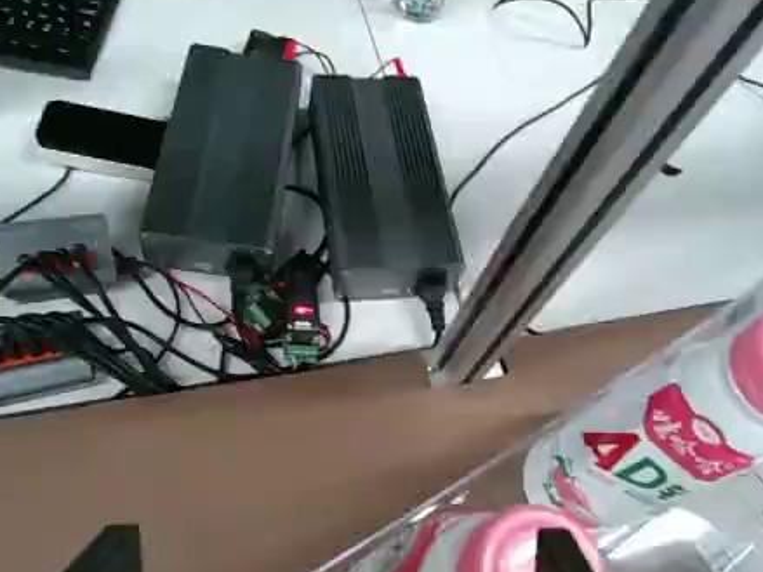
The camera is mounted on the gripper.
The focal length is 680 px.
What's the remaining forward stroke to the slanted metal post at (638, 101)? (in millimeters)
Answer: ~181 millimeters
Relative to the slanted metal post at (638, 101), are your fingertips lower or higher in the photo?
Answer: lower
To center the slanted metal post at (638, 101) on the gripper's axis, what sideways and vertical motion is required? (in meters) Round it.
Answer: right 0.13 meters, up 0.13 meters
